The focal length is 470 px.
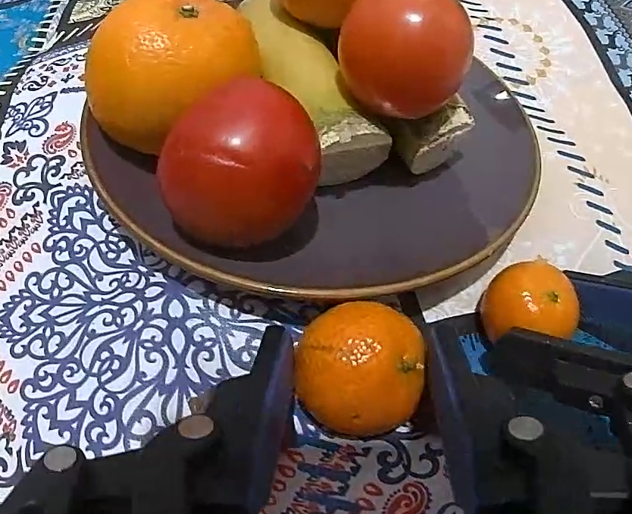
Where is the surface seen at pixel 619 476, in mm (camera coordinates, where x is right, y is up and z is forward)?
(51, -40, 62)

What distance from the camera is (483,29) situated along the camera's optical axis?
9.35 inches

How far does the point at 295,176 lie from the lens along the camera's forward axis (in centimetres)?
12.5

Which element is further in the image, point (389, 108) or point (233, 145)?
point (389, 108)

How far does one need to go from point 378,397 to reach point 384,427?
0.01 metres

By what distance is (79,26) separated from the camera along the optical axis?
0.24 metres

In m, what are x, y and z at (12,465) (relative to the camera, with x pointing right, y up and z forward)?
(-0.096, -0.066, 0.112)

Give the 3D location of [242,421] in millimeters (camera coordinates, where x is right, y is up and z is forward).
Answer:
(-15, -32, 86)

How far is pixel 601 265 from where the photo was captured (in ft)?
0.56

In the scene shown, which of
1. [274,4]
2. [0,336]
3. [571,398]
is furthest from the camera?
[274,4]

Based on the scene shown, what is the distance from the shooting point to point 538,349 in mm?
125

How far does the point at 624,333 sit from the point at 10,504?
0.639 feet

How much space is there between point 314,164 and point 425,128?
0.176 ft

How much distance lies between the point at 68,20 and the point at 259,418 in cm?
28.1

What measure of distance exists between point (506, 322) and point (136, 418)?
11.7 cm

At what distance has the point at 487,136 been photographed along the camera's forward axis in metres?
0.19

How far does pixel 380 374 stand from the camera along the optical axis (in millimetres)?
112

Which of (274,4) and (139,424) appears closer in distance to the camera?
(139,424)

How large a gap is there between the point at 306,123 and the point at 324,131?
0.072 feet

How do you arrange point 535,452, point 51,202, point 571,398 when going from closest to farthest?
point 535,452
point 571,398
point 51,202

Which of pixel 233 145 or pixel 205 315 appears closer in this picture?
pixel 233 145

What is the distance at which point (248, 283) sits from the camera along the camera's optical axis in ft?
0.43

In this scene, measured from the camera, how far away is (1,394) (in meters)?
0.12
